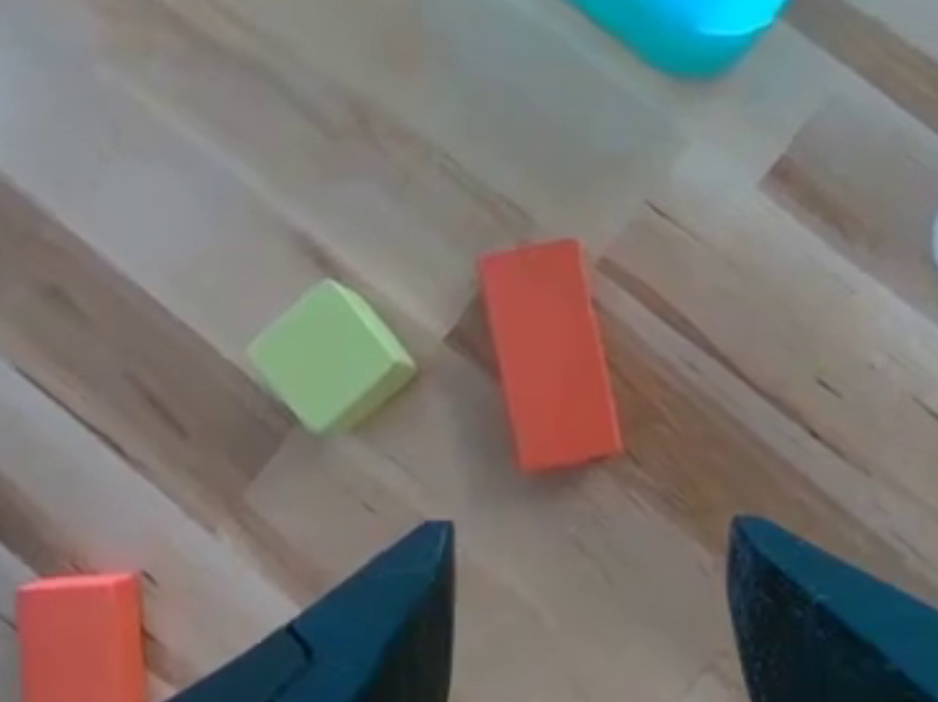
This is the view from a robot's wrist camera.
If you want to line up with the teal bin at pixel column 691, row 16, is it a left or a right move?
right
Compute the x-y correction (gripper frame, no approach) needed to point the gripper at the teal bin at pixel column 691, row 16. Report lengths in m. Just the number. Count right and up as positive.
0.03, 0.07
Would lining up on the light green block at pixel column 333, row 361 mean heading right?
No
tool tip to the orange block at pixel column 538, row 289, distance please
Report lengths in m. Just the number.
0.13
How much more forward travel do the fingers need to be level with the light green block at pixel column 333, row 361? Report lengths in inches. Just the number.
4
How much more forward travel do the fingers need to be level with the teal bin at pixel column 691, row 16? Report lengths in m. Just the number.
0.11
